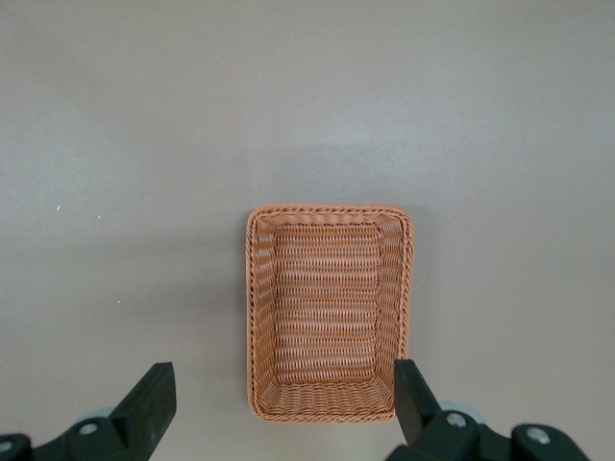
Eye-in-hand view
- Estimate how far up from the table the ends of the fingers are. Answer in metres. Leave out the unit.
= 0.439
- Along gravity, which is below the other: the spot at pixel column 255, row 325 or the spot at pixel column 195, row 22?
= spot at pixel column 195, row 22
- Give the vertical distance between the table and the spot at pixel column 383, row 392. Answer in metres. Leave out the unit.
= 0.027
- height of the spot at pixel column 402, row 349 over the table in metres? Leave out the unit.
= 0.052
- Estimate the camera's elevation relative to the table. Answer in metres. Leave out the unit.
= 0.594
